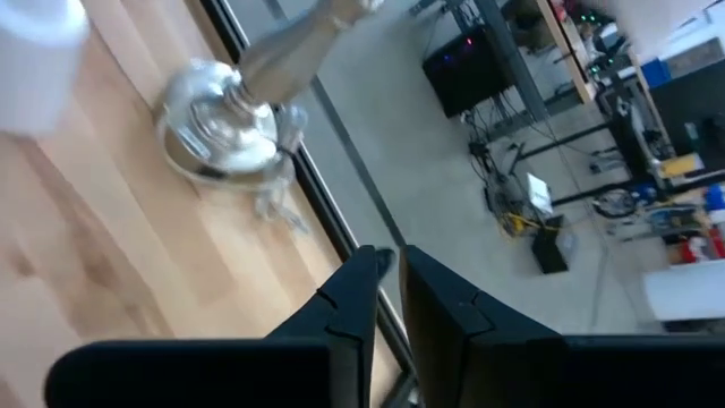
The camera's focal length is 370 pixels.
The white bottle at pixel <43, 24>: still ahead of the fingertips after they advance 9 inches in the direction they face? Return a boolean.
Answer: false
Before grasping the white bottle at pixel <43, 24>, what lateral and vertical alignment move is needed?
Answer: left: 7.5 inches, up: 3.0 inches
